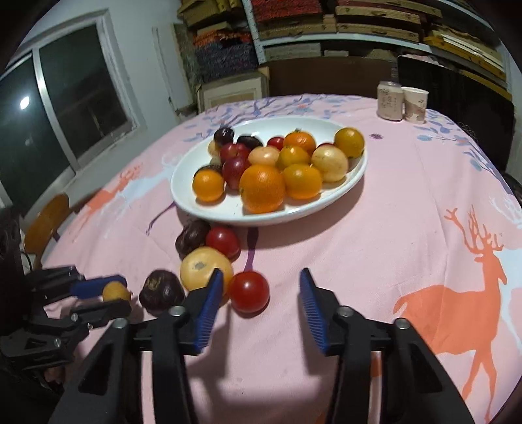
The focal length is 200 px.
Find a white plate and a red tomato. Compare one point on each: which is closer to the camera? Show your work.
White plate: at (194, 161), depth ≈ 29.2 cm
Red tomato: at (249, 290), depth ≈ 12.9 cm
Compare the depths: 12.9 < 29.2
Closer to the camera: red tomato
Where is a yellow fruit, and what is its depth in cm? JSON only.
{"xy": [348, 140], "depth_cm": 19.3}
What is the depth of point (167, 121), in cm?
130.7
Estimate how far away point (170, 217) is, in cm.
24.3
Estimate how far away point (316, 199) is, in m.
0.197
